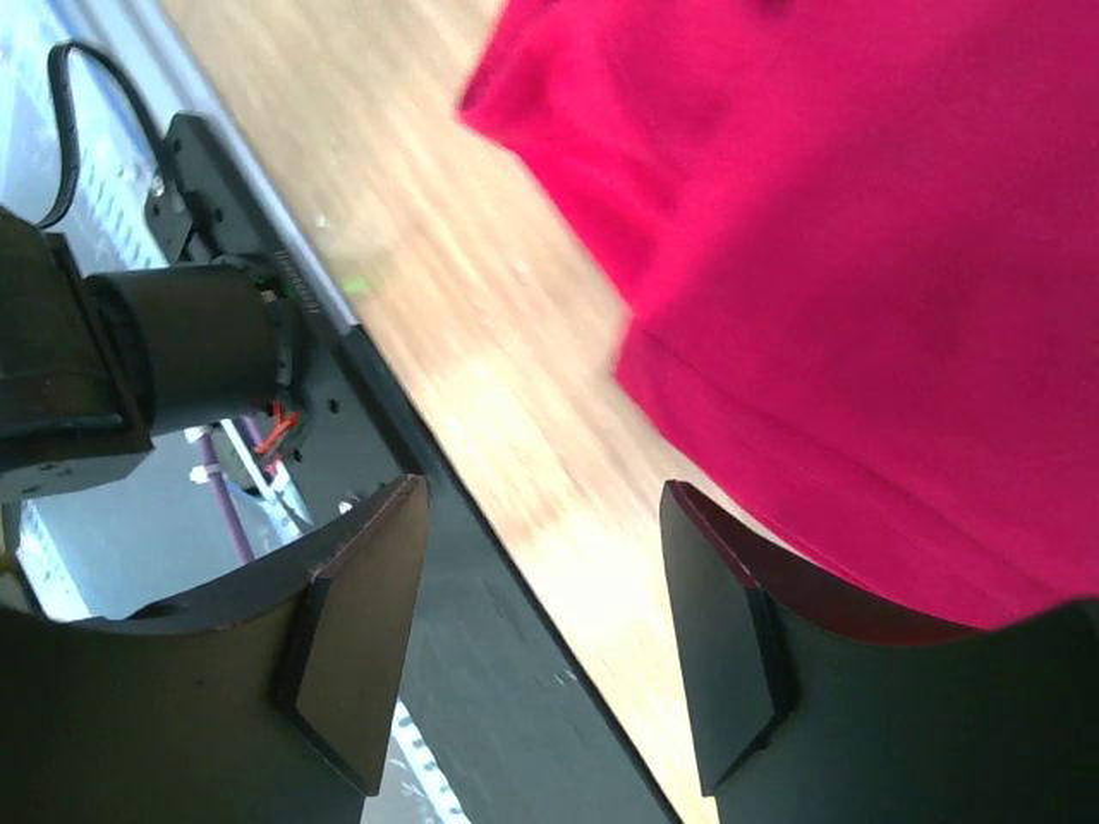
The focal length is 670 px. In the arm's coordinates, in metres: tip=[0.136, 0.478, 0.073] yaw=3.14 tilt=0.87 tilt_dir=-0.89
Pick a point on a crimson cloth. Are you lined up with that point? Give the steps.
Crimson cloth: at (833, 198)
Where the gripper would land if lowered vertically: (658, 437)
Error right in the image ≈ 0.046 m
Error up in the image ≈ 0.063 m
Image right, in the arm's axes = (cos(yaw), sin(yaw)) = (cos(3.14), sin(3.14)) = (-1.000, 0.002)
Image up, in the arm's axes = (-sin(yaw), cos(yaw)) = (-0.002, -1.000)
Move = error right × image right + error up × image up = 0.046 × (-1.000, 0.002) + 0.063 × (-0.002, -1.000) = (-0.046, -0.063) m
Goal = tip + move = (0.136, 0.478) + (-0.046, -0.063) = (0.090, 0.415) m
Distance to move = √((-0.046)² + (-0.063)²) = 0.078 m
Lined up (within 0.02 m)? 0.078 ≥ 0.02, so no
